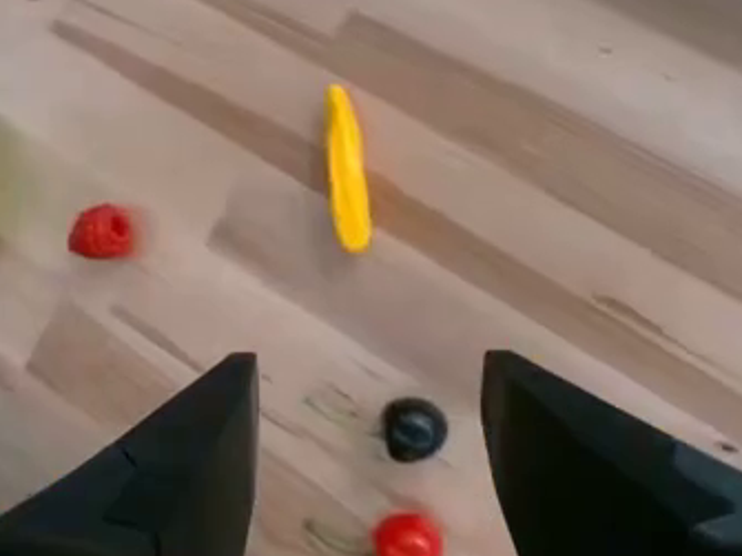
If you widened the canvas to add room next to the red berry at [100, 233] on the side away from the red ball, which edge would you extend, right or left?
=> left
Scanning the picture left to right like English text, which would you reach first, the red berry at [100, 233] or the dark berry at [413, 433]?
=> the red berry
If you crop this photo from the bottom edge upward, is the dark berry at [413, 433] the last of the two to be cut away, compared with the red ball?
=> yes
After applying np.flipud to the image, which would appear lower, the dark berry at [413, 433] or the red berry at [100, 233]?
=> the red berry
